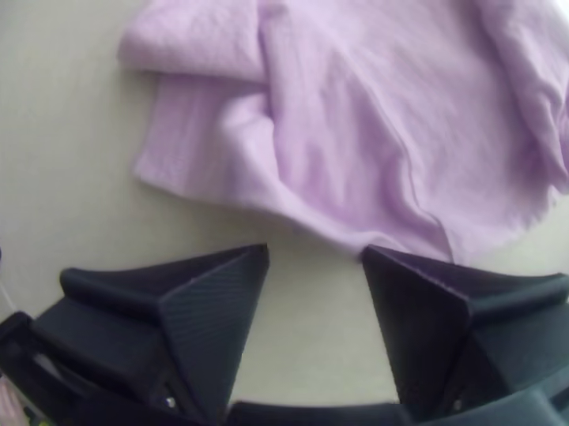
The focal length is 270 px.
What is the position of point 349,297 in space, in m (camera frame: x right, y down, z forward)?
(0.033, 0.046, 0.136)

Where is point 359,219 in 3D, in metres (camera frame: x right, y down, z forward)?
(0.035, 0.003, 0.124)

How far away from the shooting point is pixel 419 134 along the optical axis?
0.387 ft

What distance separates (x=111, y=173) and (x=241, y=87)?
8.4 cm

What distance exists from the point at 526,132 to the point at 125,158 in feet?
0.75

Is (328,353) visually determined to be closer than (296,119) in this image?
No

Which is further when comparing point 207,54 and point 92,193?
point 92,193

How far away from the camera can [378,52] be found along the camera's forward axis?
11.0 centimetres

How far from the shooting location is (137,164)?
4.85 inches

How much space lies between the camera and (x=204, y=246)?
13.1cm

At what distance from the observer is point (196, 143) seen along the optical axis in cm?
12.0

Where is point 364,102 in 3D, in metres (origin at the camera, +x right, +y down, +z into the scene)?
(0.035, -0.049, 0.110)

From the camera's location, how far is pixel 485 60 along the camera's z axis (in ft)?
0.35

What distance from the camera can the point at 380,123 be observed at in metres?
0.11

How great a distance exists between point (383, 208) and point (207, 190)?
0.08 m

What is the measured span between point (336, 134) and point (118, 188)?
0.12 meters

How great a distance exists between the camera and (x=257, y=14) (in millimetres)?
86

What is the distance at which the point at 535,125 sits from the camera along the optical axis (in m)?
0.09

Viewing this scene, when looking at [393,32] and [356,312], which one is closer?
[393,32]

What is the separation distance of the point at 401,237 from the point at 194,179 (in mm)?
102

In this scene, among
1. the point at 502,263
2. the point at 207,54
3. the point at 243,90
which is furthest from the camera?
the point at 502,263

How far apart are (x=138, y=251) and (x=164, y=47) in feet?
0.34

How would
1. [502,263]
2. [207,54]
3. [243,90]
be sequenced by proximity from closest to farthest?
[207,54] < [243,90] < [502,263]
